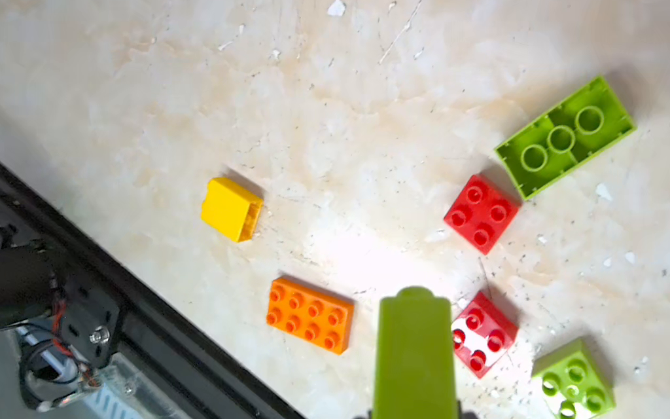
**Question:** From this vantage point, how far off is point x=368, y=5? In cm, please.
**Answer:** Somewhere near 28 centimeters.

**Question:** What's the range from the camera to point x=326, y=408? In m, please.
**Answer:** Its depth is about 0.33 meters.

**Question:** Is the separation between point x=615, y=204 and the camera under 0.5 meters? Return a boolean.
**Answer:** True

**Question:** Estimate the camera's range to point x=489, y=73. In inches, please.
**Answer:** 10 inches or so.

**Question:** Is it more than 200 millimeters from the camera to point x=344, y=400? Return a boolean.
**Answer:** True

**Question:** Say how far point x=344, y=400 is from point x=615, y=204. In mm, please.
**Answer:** Somewhere around 220 millimeters.

